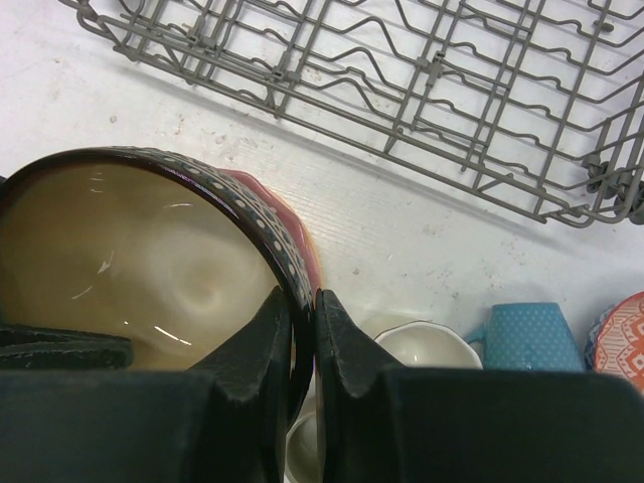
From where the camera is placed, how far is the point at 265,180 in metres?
0.392

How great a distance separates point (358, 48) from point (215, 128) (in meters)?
0.143

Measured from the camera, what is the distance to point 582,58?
410 mm

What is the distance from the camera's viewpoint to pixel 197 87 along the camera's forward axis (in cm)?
39.6

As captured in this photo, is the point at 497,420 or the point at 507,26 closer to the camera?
the point at 497,420

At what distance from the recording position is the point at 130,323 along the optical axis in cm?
16.8

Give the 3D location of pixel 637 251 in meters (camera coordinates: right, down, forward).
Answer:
(0.287, 0.009, 0.401)

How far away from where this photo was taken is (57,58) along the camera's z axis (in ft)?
1.287

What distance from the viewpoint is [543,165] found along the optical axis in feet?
1.303

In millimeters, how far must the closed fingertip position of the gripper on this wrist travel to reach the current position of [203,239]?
50

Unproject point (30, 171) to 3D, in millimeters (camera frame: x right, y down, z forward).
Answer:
(-81, -19, 118)

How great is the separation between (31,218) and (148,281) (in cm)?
4.9

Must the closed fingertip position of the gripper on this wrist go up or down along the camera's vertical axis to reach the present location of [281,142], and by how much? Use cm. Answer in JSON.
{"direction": "up", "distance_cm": 10.8}

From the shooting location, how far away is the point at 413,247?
0.393 metres

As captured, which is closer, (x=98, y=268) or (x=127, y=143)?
(x=98, y=268)

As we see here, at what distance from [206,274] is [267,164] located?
0.232 metres

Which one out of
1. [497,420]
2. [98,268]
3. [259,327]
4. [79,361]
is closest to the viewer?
[497,420]

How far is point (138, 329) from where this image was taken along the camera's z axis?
16.9 cm

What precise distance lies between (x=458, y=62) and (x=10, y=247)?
389mm

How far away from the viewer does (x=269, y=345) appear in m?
0.092

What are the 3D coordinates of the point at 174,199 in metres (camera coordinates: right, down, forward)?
(-0.056, -0.016, 0.163)

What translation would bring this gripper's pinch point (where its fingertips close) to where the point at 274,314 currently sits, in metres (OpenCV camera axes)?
(-0.005, 0.001, -0.036)

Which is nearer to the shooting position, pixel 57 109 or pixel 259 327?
pixel 259 327

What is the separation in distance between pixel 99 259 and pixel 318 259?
0.784ft

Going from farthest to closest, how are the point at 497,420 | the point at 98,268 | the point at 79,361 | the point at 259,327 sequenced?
the point at 98,268 → the point at 79,361 → the point at 259,327 → the point at 497,420

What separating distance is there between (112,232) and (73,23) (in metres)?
0.347

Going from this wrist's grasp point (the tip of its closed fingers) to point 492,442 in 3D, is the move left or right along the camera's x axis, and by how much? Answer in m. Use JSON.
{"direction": "right", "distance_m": 0.019}
